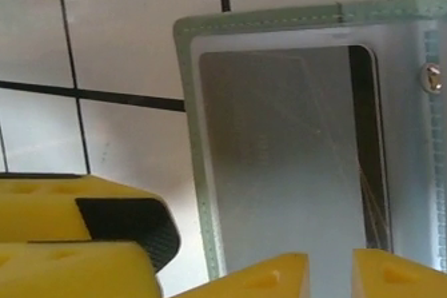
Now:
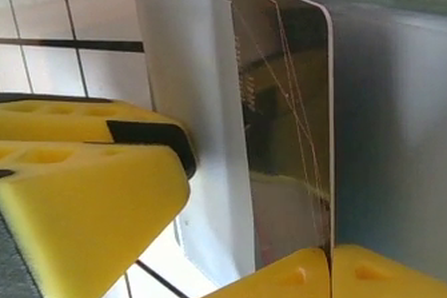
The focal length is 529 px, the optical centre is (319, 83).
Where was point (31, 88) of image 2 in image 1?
[1, 140]
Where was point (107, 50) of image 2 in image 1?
[125, 104]
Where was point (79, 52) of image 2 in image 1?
[80, 103]
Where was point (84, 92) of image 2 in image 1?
[81, 145]
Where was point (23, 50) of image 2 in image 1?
out of view
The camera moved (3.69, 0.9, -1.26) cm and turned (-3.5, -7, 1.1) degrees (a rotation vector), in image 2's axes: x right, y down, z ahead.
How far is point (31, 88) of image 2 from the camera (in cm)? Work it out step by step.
Match in image 1: (1, 140)
Lens distortion: small
Corrected for the turn = (1, 140) rotated by (3.5, 7, -1.1) degrees = (85, 110)
Disparity in x = 85 − 31 = 54 px
Pixels from centre = 85 − 319 = -234 px
Depth = (focal length × move right − pixels from centre × move ahead) ÷ disparity = (529 × 3.69 − (-234) × (-1.26)) ÷ 54 = (1952.01 − 294.84) ÷ 54 = 1657.17 ÷ 54 = 30.7 cm
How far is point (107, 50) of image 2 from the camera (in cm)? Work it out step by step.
Match in image 1: (125, 104)
Lens distortion: small
Corrected for the turn = (125, 104) rotated by (3.5, 7, -1.1) degrees = (196, 74)
Disparity in x = 196 − 107 = 89 px
Pixels from centre = 196 − 319 = -123 px
Depth = (focal length × move right − pixels from centre × move ahead) ÷ disparity = (529 × 3.69 − (-123) × (-1.26)) ÷ 89 = (1952.01 − 154.98) ÷ 89 = 1797.03 ÷ 89 = 20.2 cm
